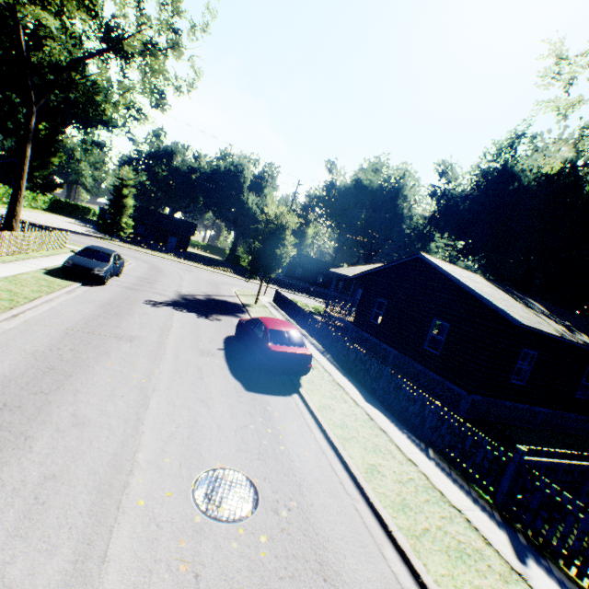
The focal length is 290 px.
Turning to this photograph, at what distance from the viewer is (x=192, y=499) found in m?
4.67

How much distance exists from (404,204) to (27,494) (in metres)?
80.5

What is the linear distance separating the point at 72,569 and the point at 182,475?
72.2 inches

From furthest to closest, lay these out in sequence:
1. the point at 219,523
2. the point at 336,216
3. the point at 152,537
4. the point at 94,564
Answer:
the point at 336,216
the point at 219,523
the point at 152,537
the point at 94,564

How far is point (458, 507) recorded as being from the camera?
638 centimetres

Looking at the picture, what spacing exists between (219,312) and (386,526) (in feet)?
45.7

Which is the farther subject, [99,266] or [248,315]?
[248,315]

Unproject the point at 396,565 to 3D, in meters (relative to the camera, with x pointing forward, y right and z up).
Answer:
(4.66, 1.61, -4.29)

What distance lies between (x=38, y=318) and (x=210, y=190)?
56189 mm

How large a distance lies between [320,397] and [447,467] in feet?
12.9

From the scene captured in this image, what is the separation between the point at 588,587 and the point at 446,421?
3741mm

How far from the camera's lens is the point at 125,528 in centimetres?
392

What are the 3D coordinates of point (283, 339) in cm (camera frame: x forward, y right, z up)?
(1053, -38, -160)

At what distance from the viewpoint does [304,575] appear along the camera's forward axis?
4.05 meters

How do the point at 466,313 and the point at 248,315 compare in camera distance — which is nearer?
the point at 466,313

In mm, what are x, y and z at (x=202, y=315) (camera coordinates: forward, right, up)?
(15586, -4895, -1096)

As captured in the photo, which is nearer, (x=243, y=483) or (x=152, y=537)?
(x=152, y=537)

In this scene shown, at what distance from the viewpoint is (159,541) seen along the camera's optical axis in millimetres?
3898

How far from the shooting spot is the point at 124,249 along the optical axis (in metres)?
31.9

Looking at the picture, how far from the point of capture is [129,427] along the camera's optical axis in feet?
19.0

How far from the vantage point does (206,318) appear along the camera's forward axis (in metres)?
15.2

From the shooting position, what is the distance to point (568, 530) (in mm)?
5719

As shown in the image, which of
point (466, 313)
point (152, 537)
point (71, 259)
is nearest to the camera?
point (152, 537)
